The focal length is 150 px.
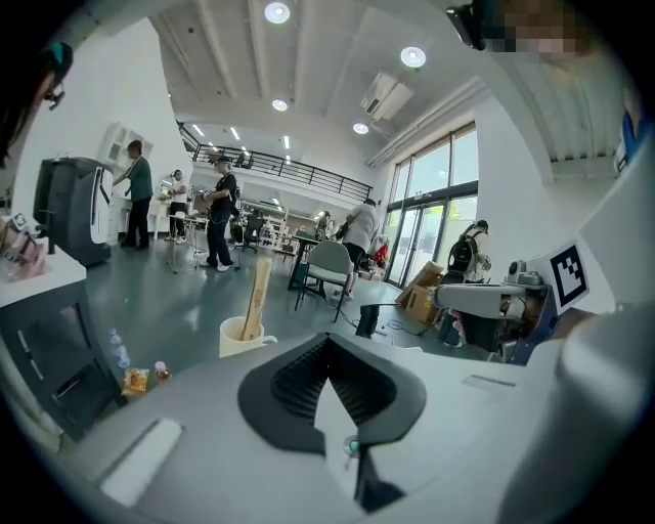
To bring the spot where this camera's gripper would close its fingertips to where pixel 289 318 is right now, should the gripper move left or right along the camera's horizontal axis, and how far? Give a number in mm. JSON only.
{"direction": "left", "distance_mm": 355}

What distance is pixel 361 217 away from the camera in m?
2.104

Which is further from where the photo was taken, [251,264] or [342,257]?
[251,264]

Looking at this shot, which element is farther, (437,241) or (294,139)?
(294,139)

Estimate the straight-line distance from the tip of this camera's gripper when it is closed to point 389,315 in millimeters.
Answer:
2238

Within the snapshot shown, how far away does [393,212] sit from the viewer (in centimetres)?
500.8

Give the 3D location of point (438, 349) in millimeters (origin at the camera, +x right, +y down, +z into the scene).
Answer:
(1192, 977, 1284)

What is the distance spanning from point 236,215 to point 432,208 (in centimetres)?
430.1

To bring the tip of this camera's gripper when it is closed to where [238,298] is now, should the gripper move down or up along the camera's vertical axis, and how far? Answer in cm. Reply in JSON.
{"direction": "down", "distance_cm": 36.8}

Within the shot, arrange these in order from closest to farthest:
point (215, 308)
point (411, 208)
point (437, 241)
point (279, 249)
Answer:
1. point (215, 308)
2. point (279, 249)
3. point (437, 241)
4. point (411, 208)

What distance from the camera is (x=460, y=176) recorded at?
102.37 inches

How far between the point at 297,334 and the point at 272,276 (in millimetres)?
1483

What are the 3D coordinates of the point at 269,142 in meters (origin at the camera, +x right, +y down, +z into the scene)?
(-2.731, -5.570, 6.220)

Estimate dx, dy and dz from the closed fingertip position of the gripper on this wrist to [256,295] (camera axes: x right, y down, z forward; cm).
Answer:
(-13.9, 1.7, 16.2)

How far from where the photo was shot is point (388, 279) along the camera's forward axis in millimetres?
4590

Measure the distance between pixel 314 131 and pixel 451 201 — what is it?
19.052ft

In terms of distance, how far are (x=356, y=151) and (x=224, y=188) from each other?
606.8 cm

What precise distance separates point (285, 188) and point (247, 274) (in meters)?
4.496

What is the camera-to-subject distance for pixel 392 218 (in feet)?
16.384

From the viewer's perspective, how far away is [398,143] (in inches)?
166.74

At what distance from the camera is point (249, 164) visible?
530.3 centimetres

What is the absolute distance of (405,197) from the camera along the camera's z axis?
443.1 cm

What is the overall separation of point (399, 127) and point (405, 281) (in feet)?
17.285

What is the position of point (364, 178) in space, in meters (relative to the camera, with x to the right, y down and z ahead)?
(1.671, -3.431, 6.162)

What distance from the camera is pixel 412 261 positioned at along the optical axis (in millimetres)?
3802

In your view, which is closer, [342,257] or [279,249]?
[342,257]

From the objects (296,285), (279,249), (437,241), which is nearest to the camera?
(296,285)
